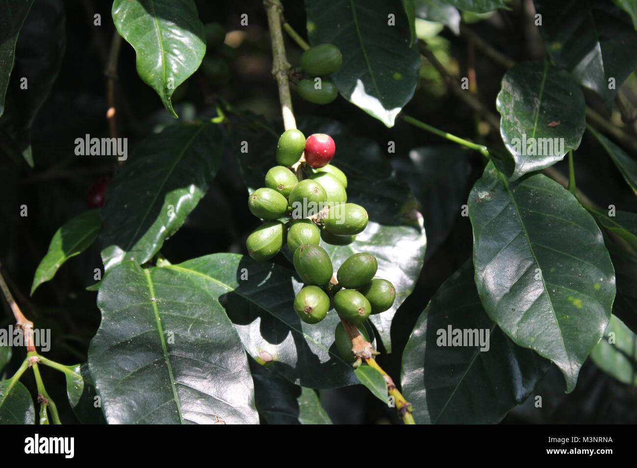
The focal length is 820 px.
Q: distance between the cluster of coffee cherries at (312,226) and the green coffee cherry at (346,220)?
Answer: around 1.3 centimetres
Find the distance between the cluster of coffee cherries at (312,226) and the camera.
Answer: around 29.6 centimetres
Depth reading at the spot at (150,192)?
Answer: around 36.2 centimetres
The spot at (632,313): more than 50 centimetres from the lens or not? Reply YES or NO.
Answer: NO
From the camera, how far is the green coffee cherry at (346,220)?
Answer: around 29.3 centimetres
